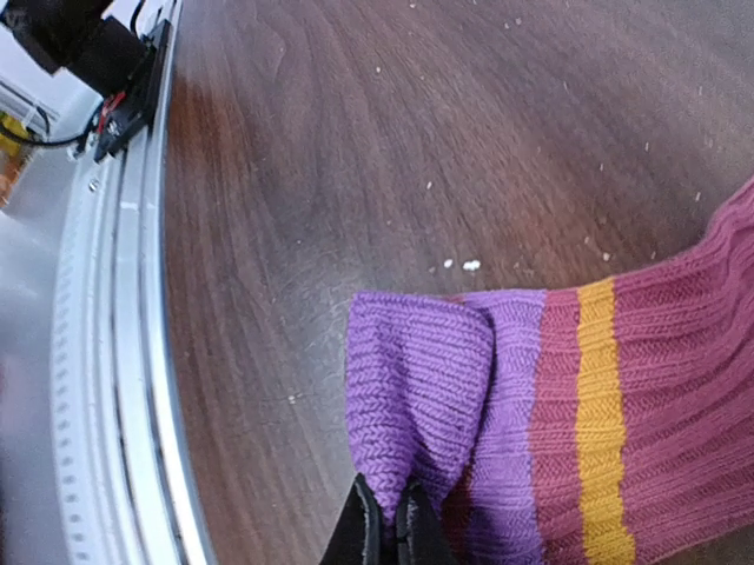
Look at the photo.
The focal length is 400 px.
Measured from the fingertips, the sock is 1.9 inches away.
